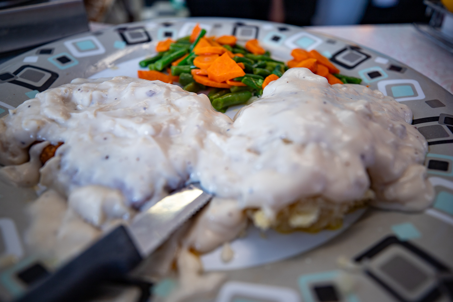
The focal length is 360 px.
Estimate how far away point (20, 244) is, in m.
0.172
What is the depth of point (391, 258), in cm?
17.1
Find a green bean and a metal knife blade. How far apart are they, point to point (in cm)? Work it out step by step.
Green bean: at (231, 99), depth ≈ 26.5 cm
Metal knife blade: at (166, 217), depth ≈ 18.5 cm
Gap across the image ≈ 7.9 cm
Depth gap = 26.5 - 18.5 = 8.0 cm
Straight-line distance = sqrt(gap across the image^2 + depth gap^2) = sqrt(7.9^2 + 8.0^2) = 11.2 cm
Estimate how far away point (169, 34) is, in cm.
34.1
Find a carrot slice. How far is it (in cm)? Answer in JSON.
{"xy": [224, 69], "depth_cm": 27.1}
